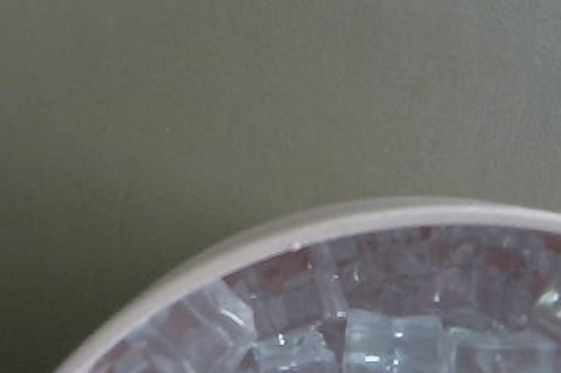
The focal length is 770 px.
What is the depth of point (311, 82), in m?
0.24
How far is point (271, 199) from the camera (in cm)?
24.2
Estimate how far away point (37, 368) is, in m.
0.25
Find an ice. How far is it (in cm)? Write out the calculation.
Pixel: (392, 353)
Edges: (344, 368), (440, 368)
Size in pixels = 440 − 344 = 96 px
Physical size ≈ 2.3 cm
Depth = focal length × physical size ÷ size in pixels = 770 × 2.3 ÷ 96 = 18.4 cm
